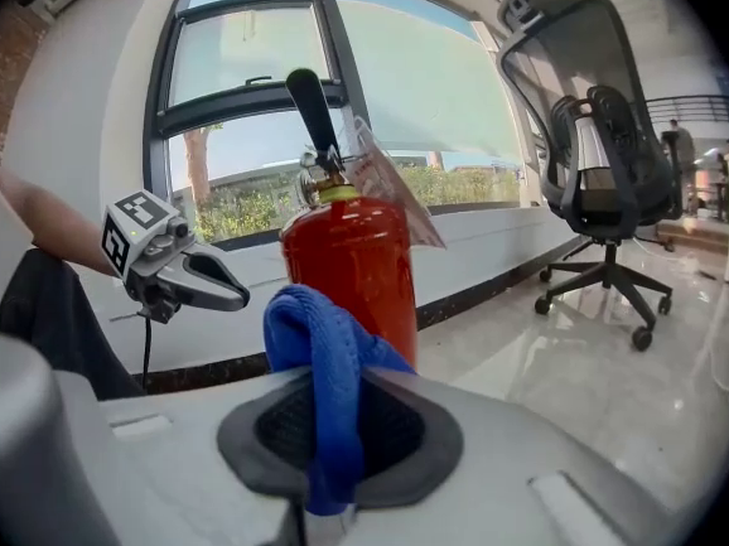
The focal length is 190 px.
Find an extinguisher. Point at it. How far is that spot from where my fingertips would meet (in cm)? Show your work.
Where the fingertips would meet: at (334, 360), depth ≈ 10.7 cm
Extinguisher: at (346, 247), depth ≈ 14.1 cm
Ahead = object depth - fingertip depth = 14.1 - 10.7 = 3.4 cm
Right of the fingertips ≈ 0.7 cm
Down from the fingertips ≈ -7.0 cm
Distance = sqrt(ahead^2 + right^2 + down^2) = sqrt(3.4^2 + 0.7^2 + (-7.0)^2) = 7.8 cm
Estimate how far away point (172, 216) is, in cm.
18.3
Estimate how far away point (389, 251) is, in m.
0.149
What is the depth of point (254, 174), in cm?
73.6
